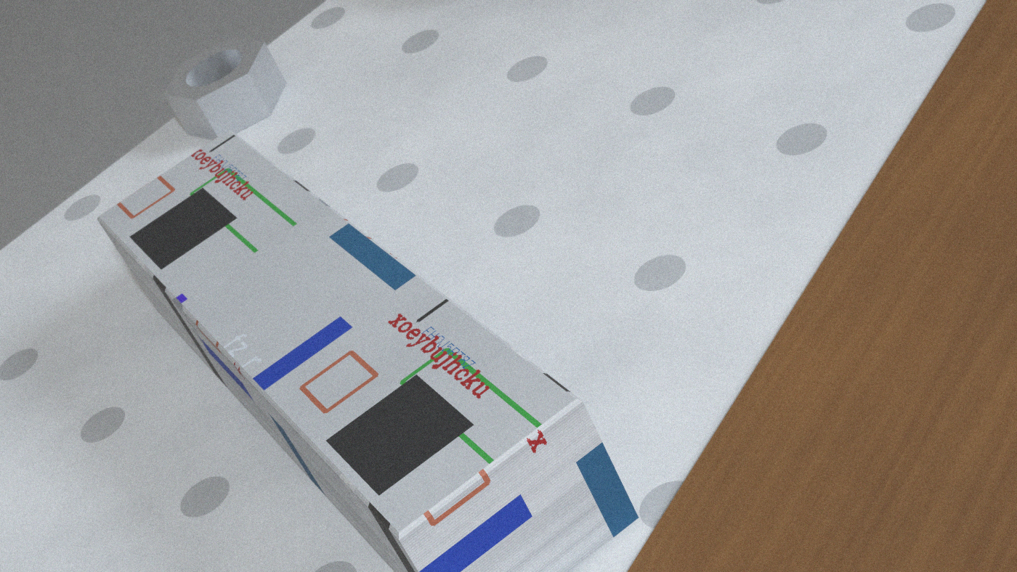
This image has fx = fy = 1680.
I'm trying to figure out how much farther back the spot at pixel (x=300, y=226) is than the box seen at (x=370, y=373). Any idea?
(A) 41.9 cm
(B) 21.6 cm
(C) 11.1 cm
(D) 5.7 cm
Answer: D
Depth to the spot at pixel (x=308, y=178), please.
(A) 34.3 cm
(B) 74.9 cm
(C) 50.7 cm
(D) 110.8 cm
Answer: C
Estimate the real-world distance between the box seen at (x=370, y=373) and the spot at pixel (x=391, y=415).
Answer: 1.7 cm.
